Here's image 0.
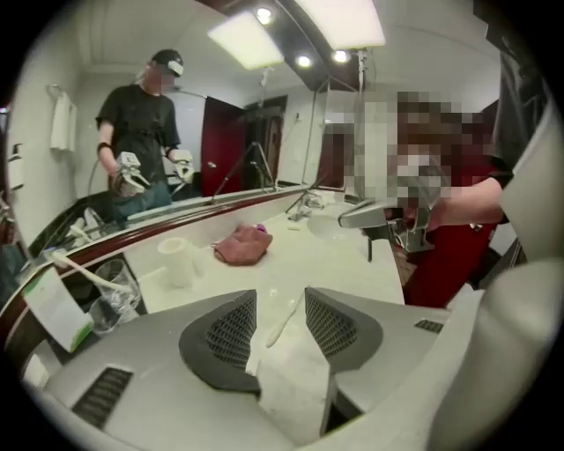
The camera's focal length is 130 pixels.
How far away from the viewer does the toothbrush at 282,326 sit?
about 216 mm
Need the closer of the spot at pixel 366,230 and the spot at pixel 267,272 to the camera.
the spot at pixel 366,230
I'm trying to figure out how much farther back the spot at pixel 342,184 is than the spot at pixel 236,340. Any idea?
about 1203 mm
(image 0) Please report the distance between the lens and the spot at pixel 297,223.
about 686 mm
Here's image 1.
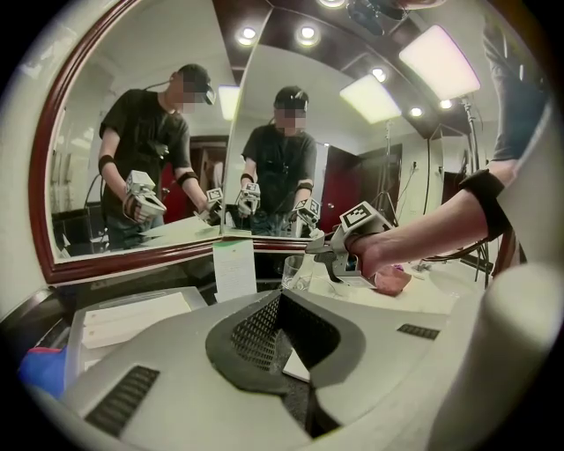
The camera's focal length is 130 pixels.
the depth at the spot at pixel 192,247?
about 260 mm
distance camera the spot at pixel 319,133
about 1739 mm
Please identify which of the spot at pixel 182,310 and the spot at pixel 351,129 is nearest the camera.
the spot at pixel 182,310
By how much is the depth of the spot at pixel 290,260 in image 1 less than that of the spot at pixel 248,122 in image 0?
1352 mm
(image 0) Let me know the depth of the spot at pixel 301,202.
about 762 mm
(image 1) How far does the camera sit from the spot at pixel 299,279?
about 321 mm
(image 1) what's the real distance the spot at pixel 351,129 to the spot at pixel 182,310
about 2344 mm
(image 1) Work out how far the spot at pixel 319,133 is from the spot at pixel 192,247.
about 2202 mm
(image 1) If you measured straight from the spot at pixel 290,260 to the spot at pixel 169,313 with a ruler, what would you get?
about 287 mm
